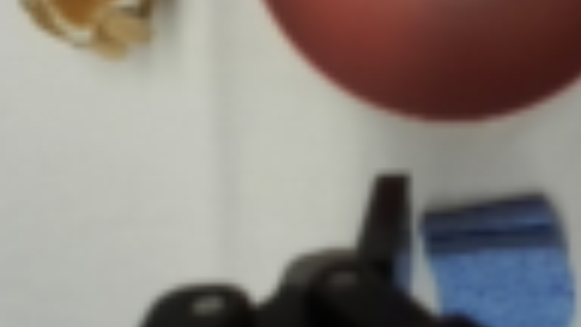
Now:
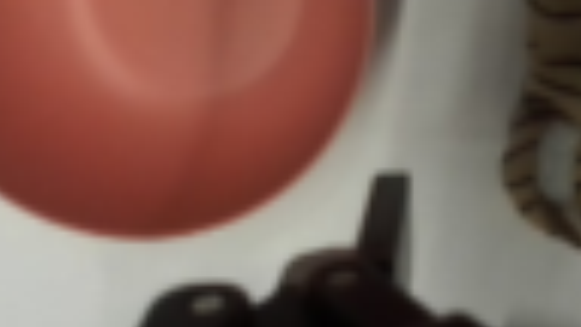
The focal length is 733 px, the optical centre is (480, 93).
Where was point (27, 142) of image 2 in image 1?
[355, 56]
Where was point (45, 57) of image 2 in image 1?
out of view
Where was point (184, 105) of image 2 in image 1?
[454, 16]
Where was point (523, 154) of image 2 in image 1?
out of view
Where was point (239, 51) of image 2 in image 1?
out of view
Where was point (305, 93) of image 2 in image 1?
out of view
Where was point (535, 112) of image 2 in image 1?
out of view
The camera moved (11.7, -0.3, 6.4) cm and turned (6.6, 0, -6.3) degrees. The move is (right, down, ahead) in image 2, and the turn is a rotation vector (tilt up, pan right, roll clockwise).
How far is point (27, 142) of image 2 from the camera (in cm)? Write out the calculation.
Same point in image 1: (355, 56)
Lens distortion: small
Corrected for the turn = (355, 56) rotated by (-6.6, 0, 6.3) degrees = (355, 127)
Shift in x = 355 - 27 = 328 px
Pixels from centre = 355 - 480 = -125 px
Depth = (focal length * move right - pixels from centre * move ahead) / shift = (733 * 11.7 - (-125) * 6.4) / 328 = (8576.1 - (-800)) / 328 = 9376.1 / 328 = 28.6 cm
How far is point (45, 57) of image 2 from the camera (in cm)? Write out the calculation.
Same point in image 1: out of view, so can't triangulate
Estimated depth: about 30.2 cm
